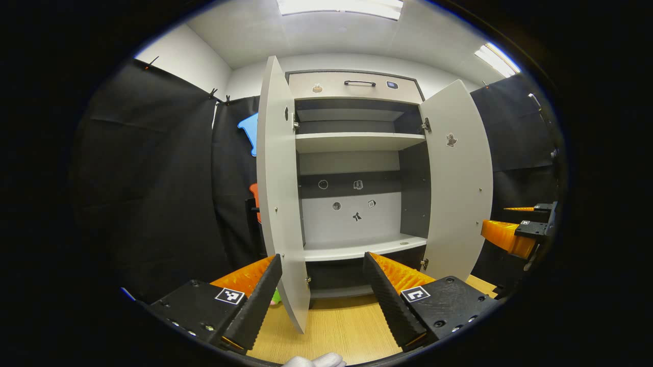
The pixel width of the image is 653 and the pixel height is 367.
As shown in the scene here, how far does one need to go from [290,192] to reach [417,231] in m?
0.542

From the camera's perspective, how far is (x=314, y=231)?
726 millimetres

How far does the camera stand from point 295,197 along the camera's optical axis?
41.3 cm

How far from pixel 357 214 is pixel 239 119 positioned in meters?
0.938

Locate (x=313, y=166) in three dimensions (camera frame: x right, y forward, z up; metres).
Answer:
(-0.051, 0.719, 0.099)

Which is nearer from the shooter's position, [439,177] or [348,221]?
[439,177]

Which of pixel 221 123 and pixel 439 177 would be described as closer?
pixel 439 177

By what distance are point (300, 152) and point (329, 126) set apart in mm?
191

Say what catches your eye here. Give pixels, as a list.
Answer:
- shoe cabinet (352, 148)

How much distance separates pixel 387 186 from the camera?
744 millimetres

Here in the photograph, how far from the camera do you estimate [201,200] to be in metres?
0.703

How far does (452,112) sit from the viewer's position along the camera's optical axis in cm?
30.4

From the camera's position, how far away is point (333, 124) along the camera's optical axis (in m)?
0.681

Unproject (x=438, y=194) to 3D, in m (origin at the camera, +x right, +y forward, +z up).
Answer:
(0.364, 0.433, -0.033)

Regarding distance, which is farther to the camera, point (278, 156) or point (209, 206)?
point (209, 206)

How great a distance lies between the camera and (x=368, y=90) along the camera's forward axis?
17.25 inches

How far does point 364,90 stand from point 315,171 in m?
0.434

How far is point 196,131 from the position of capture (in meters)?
0.661
